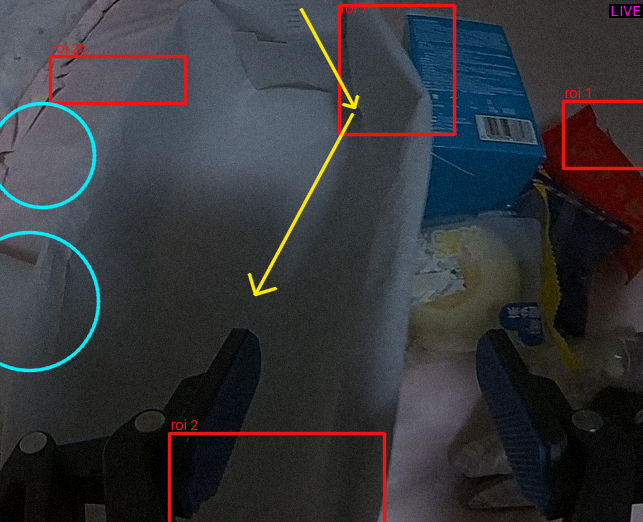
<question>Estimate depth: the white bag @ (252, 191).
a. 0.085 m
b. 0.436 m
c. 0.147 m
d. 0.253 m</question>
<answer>d.</answer>
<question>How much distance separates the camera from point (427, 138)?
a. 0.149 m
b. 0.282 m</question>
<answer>a.</answer>
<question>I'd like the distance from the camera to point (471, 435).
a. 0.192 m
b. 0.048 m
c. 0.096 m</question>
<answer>a.</answer>
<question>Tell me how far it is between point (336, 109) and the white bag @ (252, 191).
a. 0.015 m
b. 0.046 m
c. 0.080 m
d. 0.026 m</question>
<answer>c.</answer>
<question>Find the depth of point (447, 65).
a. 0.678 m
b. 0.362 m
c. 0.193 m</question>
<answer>c.</answer>
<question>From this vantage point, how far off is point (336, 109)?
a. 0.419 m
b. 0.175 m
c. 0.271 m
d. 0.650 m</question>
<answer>c.</answer>
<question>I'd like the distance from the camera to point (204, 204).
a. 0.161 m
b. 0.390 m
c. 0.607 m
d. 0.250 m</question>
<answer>d.</answer>
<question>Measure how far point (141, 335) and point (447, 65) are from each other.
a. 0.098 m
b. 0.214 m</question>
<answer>b.</answer>
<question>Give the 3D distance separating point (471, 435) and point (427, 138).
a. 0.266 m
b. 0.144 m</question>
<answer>b.</answer>
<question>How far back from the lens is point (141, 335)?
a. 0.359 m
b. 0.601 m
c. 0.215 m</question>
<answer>c.</answer>
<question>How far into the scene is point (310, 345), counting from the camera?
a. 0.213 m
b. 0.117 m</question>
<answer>a.</answer>
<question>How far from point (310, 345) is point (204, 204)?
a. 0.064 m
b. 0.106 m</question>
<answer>b.</answer>
